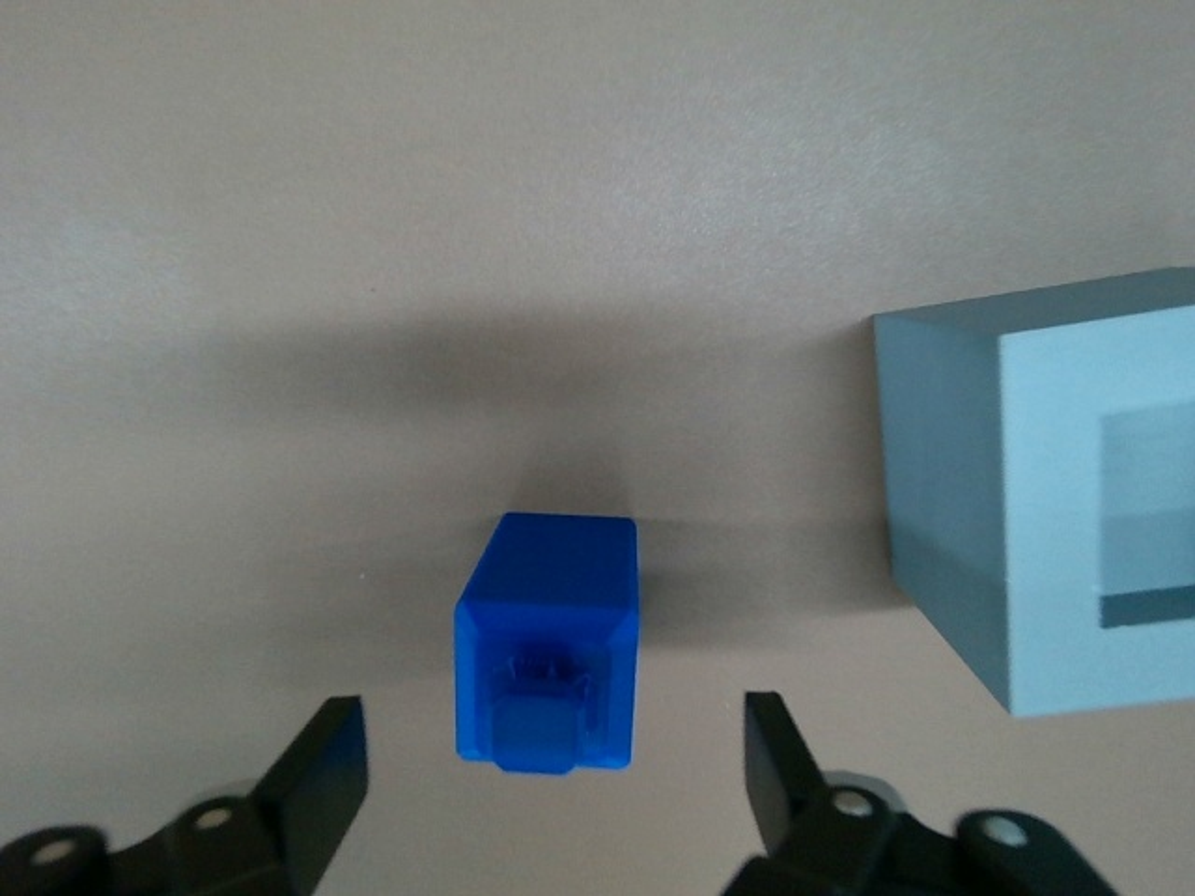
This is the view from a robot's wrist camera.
- Would you mind estimating how wide the bright blue plastic block at (x=549, y=602) is? Give it in mm. Roughly is fine. Don't use digits.
- forty-five millimetres
